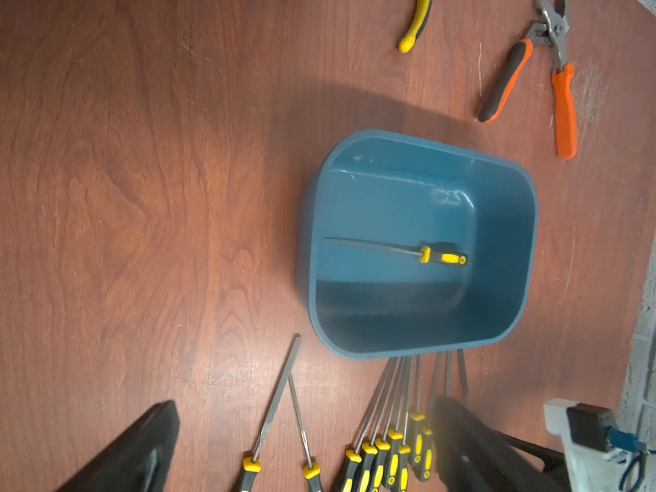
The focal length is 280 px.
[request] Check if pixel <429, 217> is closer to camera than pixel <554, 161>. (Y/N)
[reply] Y
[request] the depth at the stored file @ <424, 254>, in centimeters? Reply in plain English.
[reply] Looks like 31.1 cm.
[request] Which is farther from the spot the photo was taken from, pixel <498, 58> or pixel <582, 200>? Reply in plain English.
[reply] That's pixel <582, 200>.
